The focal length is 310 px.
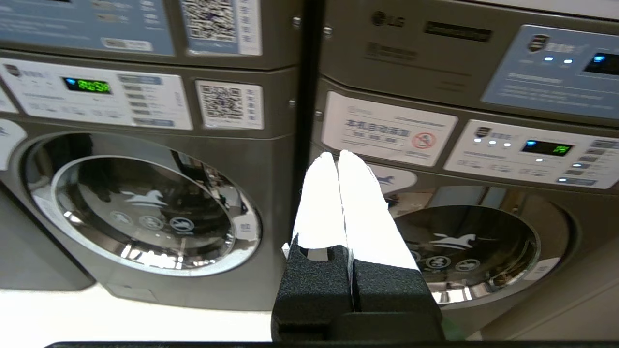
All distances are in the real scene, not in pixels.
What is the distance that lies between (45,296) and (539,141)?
1548 millimetres

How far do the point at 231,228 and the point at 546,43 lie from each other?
2.200 ft

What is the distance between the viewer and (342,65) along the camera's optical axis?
1.405 feet

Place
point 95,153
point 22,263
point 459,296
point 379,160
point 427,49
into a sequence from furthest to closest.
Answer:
1. point 22,263
2. point 459,296
3. point 95,153
4. point 379,160
5. point 427,49

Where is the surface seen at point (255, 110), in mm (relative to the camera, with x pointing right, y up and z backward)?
(-90, 104, -511)

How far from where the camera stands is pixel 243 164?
23.66 inches

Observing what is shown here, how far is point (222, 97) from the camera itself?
0.495 metres

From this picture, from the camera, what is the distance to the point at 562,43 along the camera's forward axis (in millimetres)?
360

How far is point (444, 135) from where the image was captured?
0.474m

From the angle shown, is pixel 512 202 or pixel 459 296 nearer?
pixel 512 202

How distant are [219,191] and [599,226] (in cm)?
76.1

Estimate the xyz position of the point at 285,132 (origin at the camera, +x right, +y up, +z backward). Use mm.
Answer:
(-45, 75, -561)

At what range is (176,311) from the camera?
3.758ft

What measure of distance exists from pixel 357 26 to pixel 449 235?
19.69 inches

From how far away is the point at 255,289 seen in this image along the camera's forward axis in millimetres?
1014

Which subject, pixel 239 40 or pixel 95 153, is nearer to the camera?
pixel 239 40

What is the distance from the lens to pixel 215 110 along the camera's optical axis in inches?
20.18

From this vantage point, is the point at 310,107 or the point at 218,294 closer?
the point at 310,107

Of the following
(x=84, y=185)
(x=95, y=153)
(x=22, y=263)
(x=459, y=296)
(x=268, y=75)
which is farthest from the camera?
(x=22, y=263)

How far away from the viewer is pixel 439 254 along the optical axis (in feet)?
2.425

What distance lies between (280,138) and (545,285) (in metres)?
0.799

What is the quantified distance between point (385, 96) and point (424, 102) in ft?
0.179

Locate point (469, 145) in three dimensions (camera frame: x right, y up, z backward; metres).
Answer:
(0.243, 0.045, -0.480)
